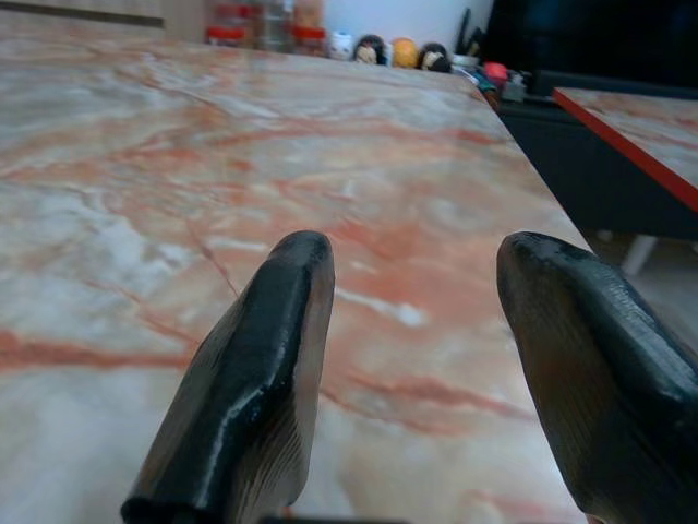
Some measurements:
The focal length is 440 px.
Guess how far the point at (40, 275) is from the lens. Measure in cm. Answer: 21.8
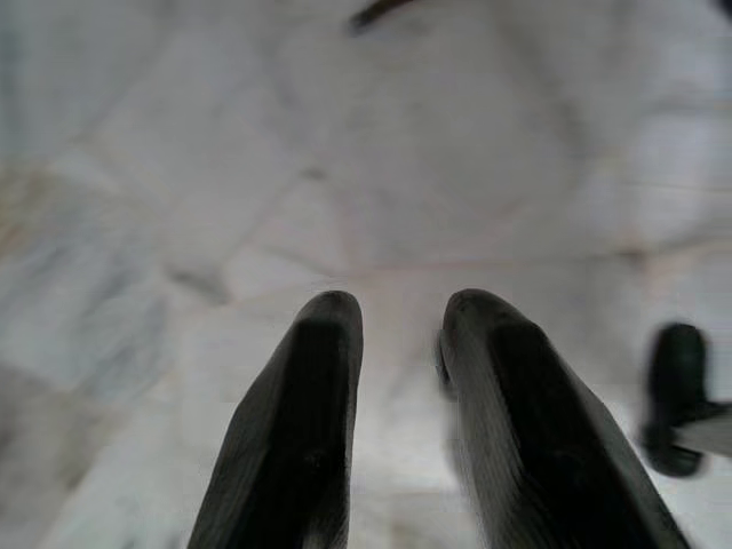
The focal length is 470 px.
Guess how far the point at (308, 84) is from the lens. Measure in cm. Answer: 79.3
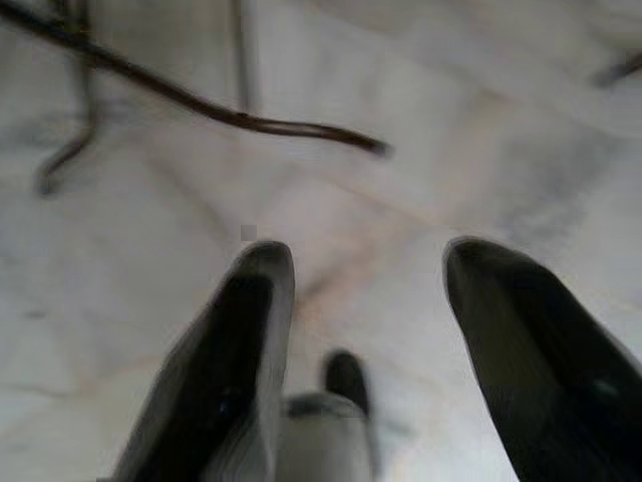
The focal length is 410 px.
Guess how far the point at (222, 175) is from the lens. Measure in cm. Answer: 78.0
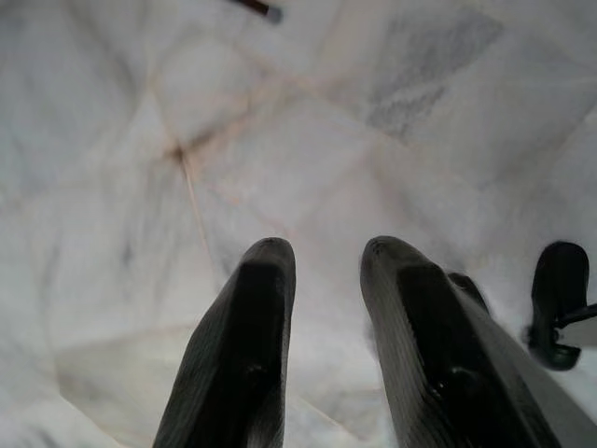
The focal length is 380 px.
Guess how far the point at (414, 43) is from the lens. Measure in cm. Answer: 63.6
